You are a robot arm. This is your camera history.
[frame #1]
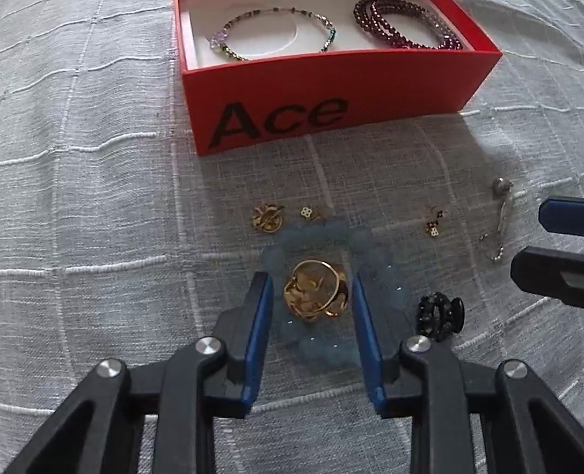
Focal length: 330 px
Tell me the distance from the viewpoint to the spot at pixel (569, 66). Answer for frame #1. ~25.6cm
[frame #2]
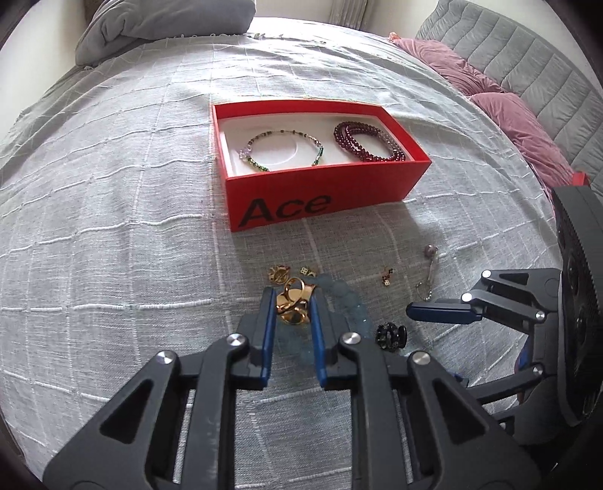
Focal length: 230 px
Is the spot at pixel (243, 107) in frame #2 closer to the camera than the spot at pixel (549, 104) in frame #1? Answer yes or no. Yes
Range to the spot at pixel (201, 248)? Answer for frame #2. ~16.1cm
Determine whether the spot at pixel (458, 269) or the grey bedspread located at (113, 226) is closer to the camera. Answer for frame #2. The grey bedspread located at (113, 226)
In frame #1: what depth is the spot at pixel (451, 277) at ~15.4cm
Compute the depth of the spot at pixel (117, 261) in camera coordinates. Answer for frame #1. ~13.9cm
